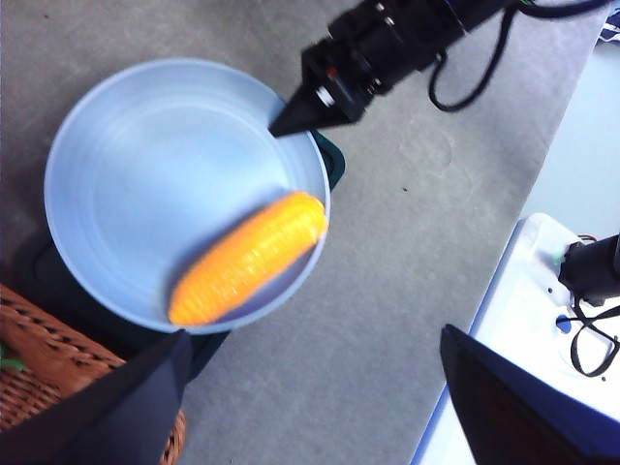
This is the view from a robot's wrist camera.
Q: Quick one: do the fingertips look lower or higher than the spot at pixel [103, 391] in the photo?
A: Higher
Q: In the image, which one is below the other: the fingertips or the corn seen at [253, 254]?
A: The fingertips
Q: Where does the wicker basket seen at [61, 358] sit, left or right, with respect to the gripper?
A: Left
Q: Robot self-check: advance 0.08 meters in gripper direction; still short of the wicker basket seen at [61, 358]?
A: Yes
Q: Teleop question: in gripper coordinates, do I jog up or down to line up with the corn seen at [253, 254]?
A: Down
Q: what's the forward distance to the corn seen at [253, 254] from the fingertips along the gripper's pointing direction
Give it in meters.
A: 0.20 meters
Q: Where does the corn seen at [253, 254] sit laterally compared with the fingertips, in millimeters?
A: Left: 50 millimeters
